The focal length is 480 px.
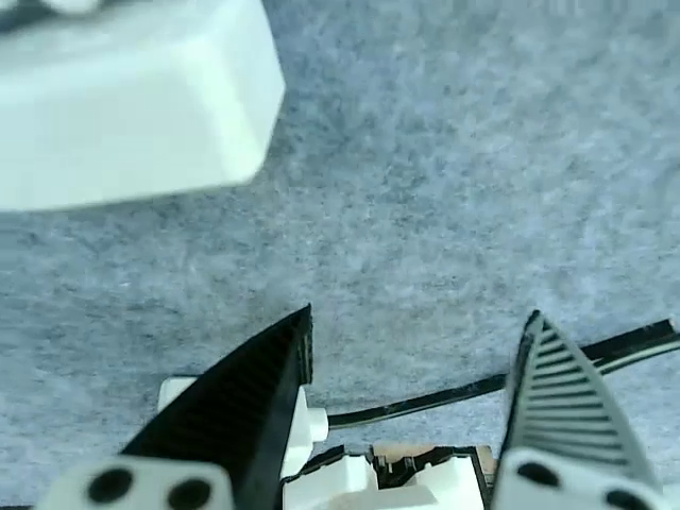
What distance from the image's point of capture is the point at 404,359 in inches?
6.54

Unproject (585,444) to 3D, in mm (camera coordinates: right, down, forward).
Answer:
(41, 32, 81)

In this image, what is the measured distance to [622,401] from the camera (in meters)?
0.20

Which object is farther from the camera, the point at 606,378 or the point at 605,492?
the point at 606,378

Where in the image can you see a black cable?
(478, 392)

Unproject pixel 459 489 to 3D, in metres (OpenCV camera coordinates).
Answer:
(0.059, 0.115, 0.238)

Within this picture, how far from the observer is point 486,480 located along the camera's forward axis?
0.23 m

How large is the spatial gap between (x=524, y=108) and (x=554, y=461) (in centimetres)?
6.6

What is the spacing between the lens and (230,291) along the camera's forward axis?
13.3cm

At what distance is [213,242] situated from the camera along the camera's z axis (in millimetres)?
119

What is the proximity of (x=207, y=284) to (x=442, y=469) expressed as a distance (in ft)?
0.55

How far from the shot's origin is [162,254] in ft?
0.40

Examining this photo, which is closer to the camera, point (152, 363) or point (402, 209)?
point (402, 209)

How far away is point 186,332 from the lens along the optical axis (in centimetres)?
14.6

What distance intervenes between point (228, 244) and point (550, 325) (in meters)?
0.08

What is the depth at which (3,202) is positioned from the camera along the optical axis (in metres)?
0.07

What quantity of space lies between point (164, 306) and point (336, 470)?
13.2cm

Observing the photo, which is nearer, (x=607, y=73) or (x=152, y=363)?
(x=607, y=73)
